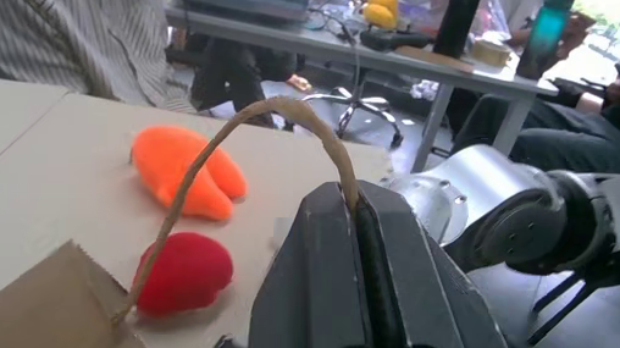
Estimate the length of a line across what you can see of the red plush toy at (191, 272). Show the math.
Real span ≈ 5.9 cm
Opposite edges: (172, 312), (209, 238)
Span in pixels = √((209 − 172)² + (312 − 238)²) = 83 px
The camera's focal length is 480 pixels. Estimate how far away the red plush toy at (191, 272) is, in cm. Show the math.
Depth = focal length × real span / span in pixels = 480 × 5.9 / 83 = 34.1 cm
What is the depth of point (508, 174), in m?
0.276
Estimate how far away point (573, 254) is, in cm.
30.4
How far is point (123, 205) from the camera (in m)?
0.466
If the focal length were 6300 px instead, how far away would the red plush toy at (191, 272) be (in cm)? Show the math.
Depth = focal length × real span / span in pixels = 6300 × 5.9 / 83 = 447.8 cm
